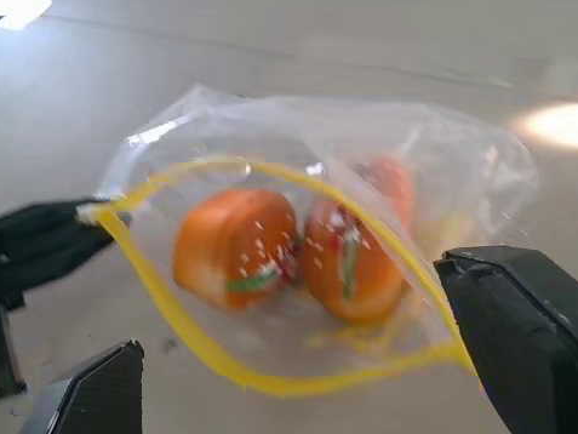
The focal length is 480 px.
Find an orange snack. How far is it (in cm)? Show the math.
Position in the image: (236, 239)
Endpoints: (235, 189), (235, 308)
Size in pixels = 308 - 189 = 119 px
Physical size: about 5.6 cm
Depth = focal length * physical size / size in pixels = 480 * 5.6 / 119 = 22.6 cm
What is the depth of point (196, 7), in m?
0.457
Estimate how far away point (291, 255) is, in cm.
22.7
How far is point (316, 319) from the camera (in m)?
0.237
